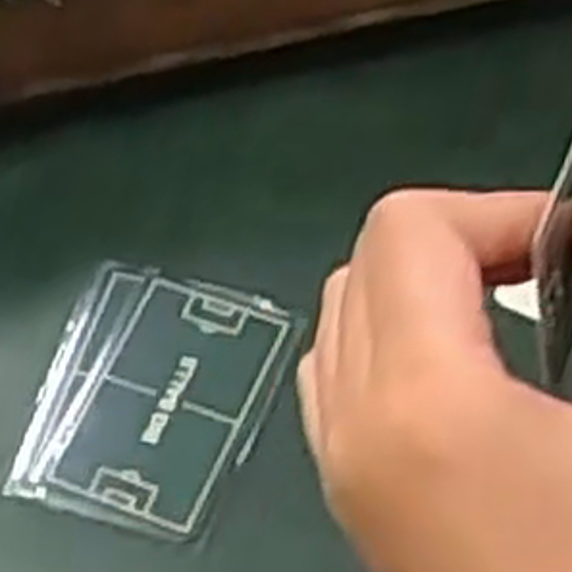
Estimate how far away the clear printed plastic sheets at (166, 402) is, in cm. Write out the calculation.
Opposite edges: (203, 280), (112, 526)
Real span ≈ 8.2 cm
Span in the image = √((203 − 112)² + (526 − 280)²) = 262 px
Focal length ≈ 1510 px
Depth = focal length × real span ÷ span in the image = 1510 × 8.2 ÷ 262 = 47.3 cm
